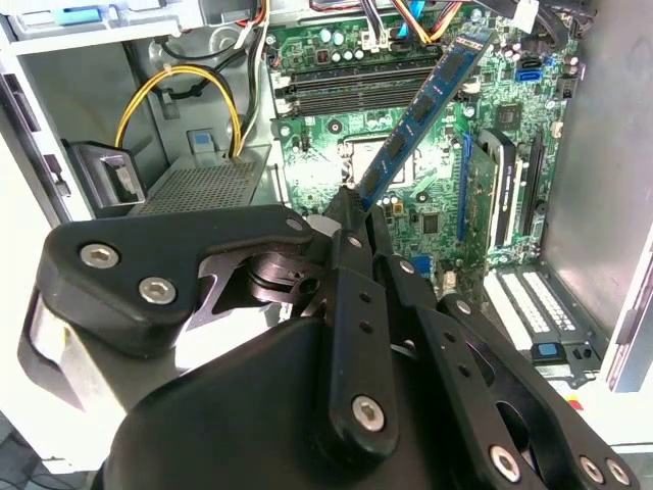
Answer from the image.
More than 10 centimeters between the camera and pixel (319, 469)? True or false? false
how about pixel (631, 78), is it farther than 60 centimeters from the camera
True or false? false
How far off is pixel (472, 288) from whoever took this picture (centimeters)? 37.4 centimeters
